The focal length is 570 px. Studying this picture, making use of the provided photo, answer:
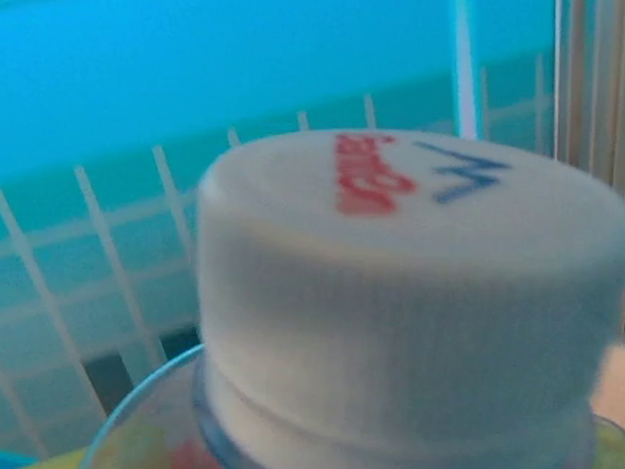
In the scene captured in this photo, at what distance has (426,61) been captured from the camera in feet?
1.01

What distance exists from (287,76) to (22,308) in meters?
0.18

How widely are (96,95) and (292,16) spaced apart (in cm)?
9.9

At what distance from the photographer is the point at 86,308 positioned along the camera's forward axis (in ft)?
1.00

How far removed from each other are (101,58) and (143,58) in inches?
0.71

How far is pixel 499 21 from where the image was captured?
1.013ft

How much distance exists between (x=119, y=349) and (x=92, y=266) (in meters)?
0.05

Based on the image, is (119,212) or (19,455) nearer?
(119,212)

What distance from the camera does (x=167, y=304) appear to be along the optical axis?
1.042 feet

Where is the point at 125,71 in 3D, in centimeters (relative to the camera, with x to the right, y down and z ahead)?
(-8.5, -7.4, 26.6)

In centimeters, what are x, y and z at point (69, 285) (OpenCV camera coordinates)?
(-12.4, 2.6, 29.7)

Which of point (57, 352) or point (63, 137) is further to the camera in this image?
point (57, 352)

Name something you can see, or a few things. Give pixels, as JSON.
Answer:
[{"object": "white cap", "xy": [414, 285]}]

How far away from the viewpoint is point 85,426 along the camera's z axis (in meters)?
0.33

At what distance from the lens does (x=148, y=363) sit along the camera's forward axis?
32.8 centimetres

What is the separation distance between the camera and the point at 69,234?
0.942 ft

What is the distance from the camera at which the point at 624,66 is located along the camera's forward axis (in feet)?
1.02

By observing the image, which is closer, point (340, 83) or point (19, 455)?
point (340, 83)
